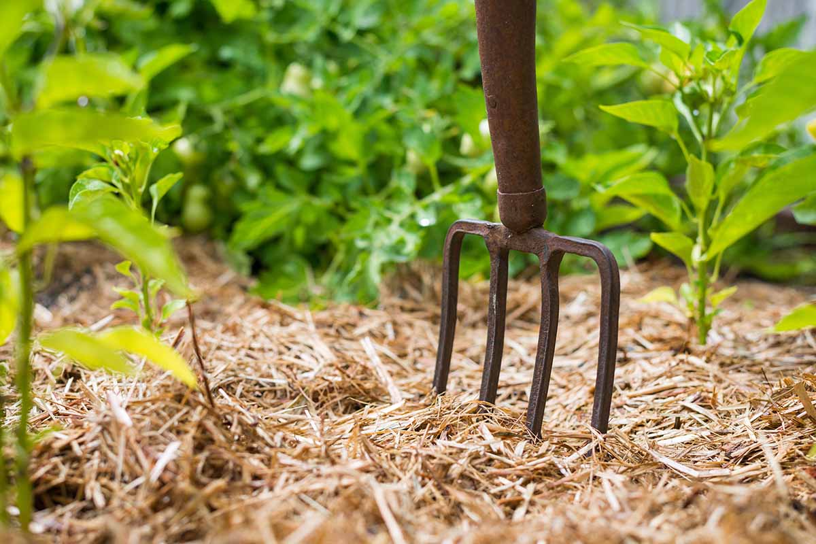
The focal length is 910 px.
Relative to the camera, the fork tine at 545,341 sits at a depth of 34 inches.
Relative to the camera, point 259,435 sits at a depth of 31 inches.
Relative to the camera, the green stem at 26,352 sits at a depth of 26 inches.
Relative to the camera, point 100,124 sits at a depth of 25 inches.
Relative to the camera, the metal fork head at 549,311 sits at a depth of 34 inches.
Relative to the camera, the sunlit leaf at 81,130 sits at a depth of 25 inches.
